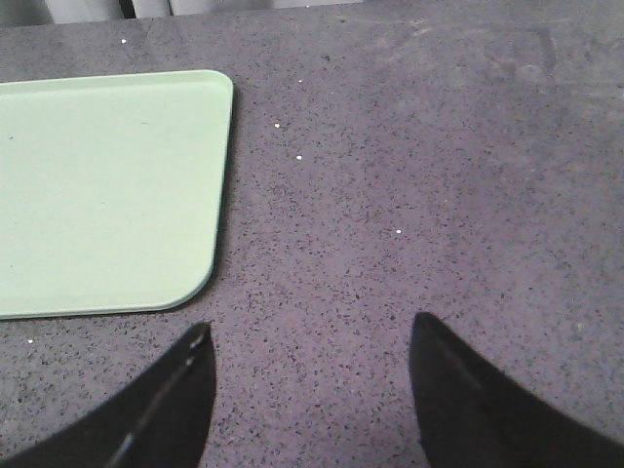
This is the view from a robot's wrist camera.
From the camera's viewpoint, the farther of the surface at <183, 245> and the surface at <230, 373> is the surface at <183, 245>.
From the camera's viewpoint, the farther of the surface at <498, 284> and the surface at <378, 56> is the surface at <378, 56>.
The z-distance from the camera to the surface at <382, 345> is 29.9cm.
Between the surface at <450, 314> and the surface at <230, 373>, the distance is 14.4cm.
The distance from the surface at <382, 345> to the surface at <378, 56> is 32.0cm.
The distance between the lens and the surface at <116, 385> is 29.3cm.
